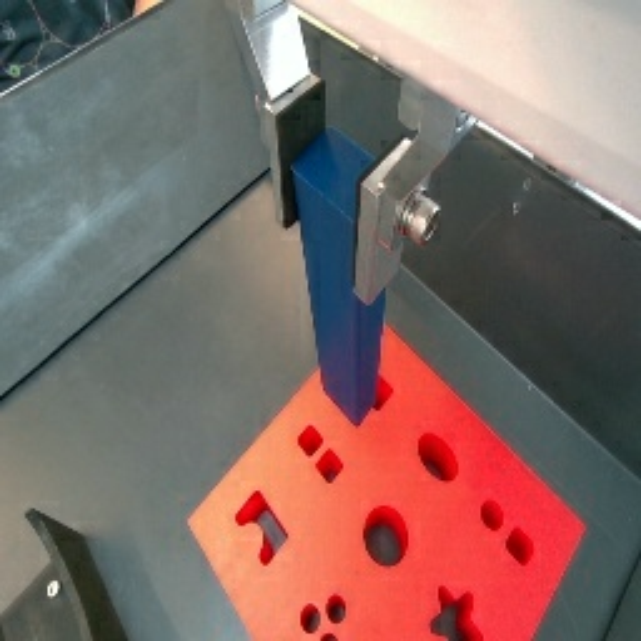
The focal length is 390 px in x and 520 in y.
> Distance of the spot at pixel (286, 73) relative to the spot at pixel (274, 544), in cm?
30.7
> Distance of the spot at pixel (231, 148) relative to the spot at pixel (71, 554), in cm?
41.2
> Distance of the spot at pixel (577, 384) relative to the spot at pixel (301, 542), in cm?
28.8
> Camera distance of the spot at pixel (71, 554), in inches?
13.0
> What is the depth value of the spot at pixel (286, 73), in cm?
12.8
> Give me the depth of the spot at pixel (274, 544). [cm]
34.8
